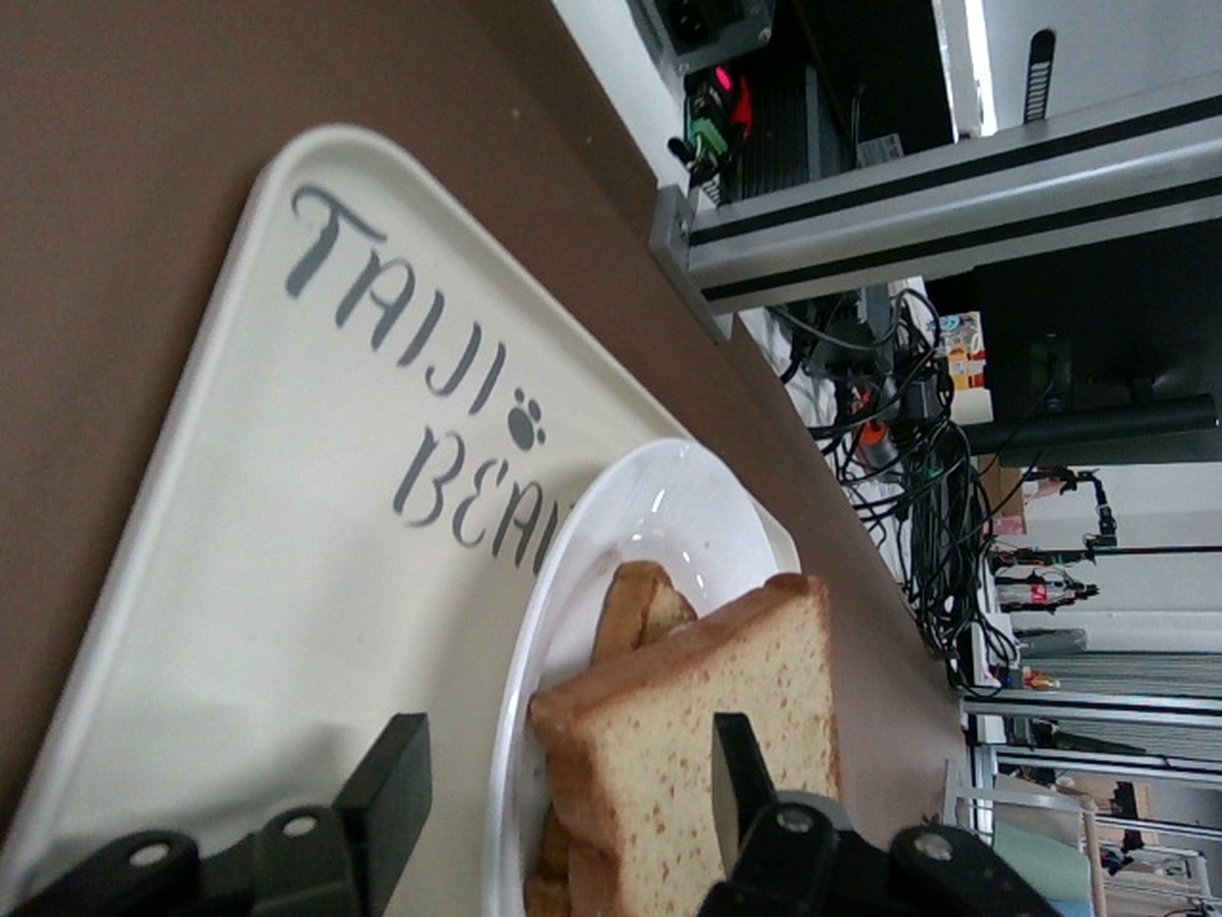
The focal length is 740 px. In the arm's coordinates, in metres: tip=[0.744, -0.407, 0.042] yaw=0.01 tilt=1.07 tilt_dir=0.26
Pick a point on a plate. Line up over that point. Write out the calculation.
Plate: at (669, 505)
Where the gripper would land: (503, 738)
Gap right in the picture: about 0.109 m
Gap up in the picture: about 0.062 m
Picture right, in the arm's axes = (cos(yaw), sin(yaw)) = (cos(0.01), sin(0.01)) = (1.000, 0.010)
Picture up, in the arm's axes = (-sin(yaw), cos(yaw)) = (-0.010, 1.000)
Move = gap right * picture right + gap up * picture up = 0.109 * (1.000, 0.010) + 0.062 * (-0.010, 1.000) = (0.108, 0.063) m
New position = tip + move = (0.744, -0.407) + (0.108, 0.063) = (0.852, -0.344) m
Distance to move = sqrt(0.108^2 + 0.063^2) = 0.125 m
Lined up before the move (within 0.02 m)? 0.125 >= 0.02, so no
